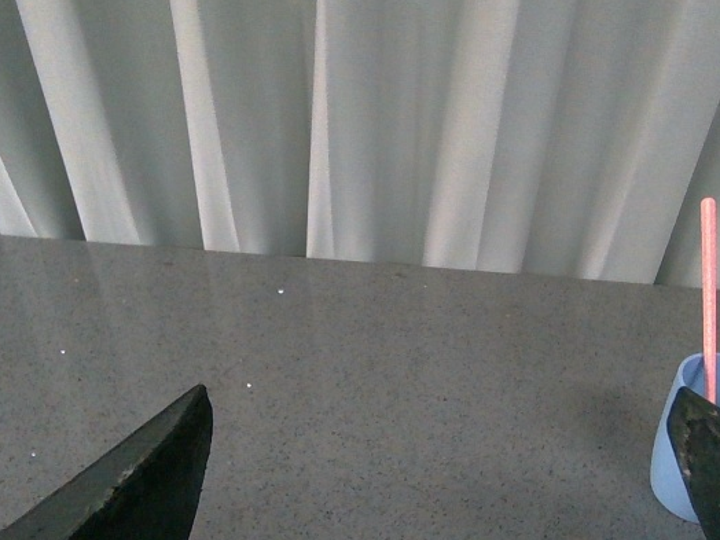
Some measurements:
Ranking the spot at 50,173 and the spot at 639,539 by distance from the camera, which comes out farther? The spot at 50,173.
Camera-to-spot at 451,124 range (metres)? About 0.581 meters.
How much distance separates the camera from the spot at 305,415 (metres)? About 0.456 meters.
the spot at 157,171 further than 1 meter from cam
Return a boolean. False
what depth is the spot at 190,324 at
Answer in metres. About 0.572 meters.
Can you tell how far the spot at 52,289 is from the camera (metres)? About 0.637 meters.
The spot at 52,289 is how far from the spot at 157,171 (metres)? About 0.182 meters.
